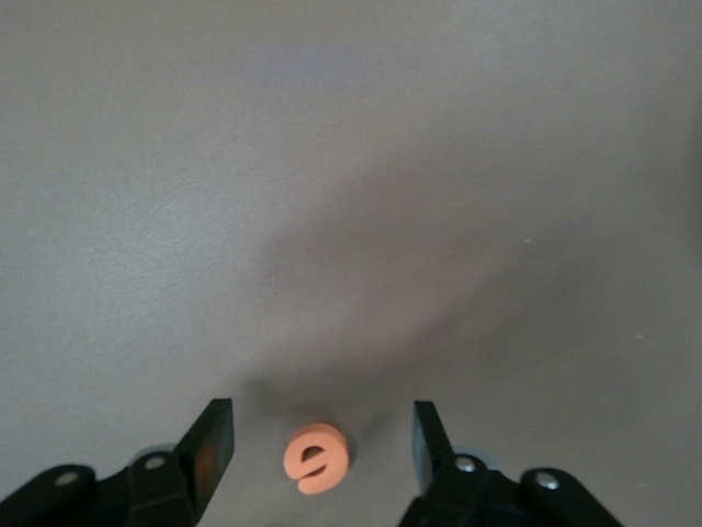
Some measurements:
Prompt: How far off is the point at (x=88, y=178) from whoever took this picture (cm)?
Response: It's 16.5cm away.

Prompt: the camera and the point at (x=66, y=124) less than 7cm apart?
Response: No

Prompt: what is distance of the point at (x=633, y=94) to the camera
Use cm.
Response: About 16.8cm.

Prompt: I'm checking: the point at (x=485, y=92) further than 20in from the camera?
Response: No

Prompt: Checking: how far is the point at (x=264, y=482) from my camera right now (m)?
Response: I'd estimate 0.176m.

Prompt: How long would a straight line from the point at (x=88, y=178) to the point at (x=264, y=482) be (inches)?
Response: Around 5.6in.

